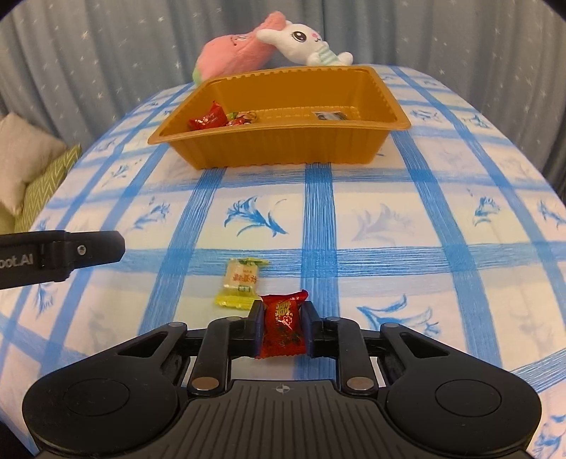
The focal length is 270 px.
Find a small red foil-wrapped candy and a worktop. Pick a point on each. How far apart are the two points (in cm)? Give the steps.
Small red foil-wrapped candy: pixel (283, 328), depth ≈ 13.0 cm
Worktop: pixel (389, 219), depth ≈ 21.6 cm
Gap across the image ≈ 11.3 cm
Depth gap = 21.6 - 13.0 = 8.6 cm
Straight-line distance = √(gap across the image² + depth gap²) = √(11.3² + 8.6²) = 14.2 cm
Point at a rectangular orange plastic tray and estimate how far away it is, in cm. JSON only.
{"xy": [283, 148], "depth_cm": 26.0}
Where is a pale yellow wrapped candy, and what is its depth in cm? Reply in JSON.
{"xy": [241, 282], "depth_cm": 18.0}
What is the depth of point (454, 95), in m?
0.41
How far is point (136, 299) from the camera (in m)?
0.19
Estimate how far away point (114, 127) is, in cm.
49.9
